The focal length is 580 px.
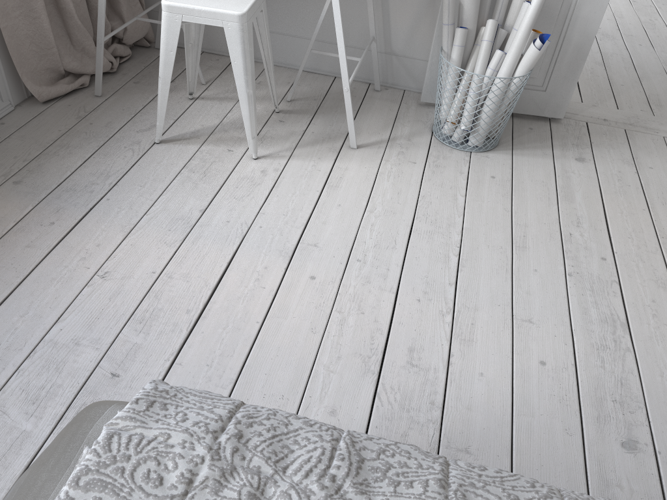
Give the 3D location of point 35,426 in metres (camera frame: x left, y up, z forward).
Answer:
(0.68, -0.41, 1.32)

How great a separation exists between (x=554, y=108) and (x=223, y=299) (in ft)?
6.01

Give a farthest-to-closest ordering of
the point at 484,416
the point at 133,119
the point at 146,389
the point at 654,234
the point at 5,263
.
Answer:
the point at 133,119 > the point at 654,234 > the point at 5,263 > the point at 484,416 > the point at 146,389

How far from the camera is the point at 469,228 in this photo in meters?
2.02

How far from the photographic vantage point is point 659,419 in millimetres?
1489

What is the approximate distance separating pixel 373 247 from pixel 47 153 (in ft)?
4.13

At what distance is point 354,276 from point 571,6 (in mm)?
1518

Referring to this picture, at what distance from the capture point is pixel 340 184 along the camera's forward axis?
7.07ft

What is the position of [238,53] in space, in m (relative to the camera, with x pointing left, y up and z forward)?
(0.33, 0.68, 2.01)

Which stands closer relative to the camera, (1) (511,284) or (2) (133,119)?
(1) (511,284)

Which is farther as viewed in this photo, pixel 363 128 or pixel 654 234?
pixel 363 128

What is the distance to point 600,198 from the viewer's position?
2.24m

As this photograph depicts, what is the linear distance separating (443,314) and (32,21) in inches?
74.9

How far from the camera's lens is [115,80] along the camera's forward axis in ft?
8.58

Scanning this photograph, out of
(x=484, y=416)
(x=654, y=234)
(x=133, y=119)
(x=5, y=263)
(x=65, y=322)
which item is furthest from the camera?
(x=133, y=119)

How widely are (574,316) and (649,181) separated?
0.97 meters

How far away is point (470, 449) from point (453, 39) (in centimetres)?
161

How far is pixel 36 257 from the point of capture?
5.65 ft

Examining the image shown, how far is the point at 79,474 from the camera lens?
0.64 meters

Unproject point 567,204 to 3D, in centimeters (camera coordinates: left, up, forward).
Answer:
(-89, 17, 219)

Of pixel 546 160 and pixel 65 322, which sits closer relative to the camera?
pixel 65 322

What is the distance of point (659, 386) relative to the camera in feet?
5.15

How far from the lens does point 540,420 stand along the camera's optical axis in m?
1.45
